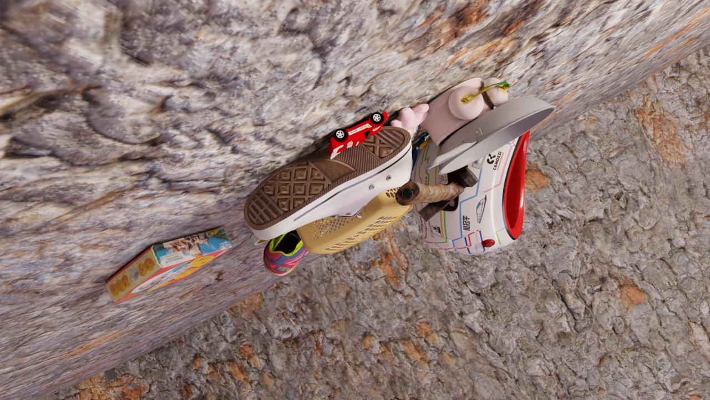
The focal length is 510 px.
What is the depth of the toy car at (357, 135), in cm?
66.8
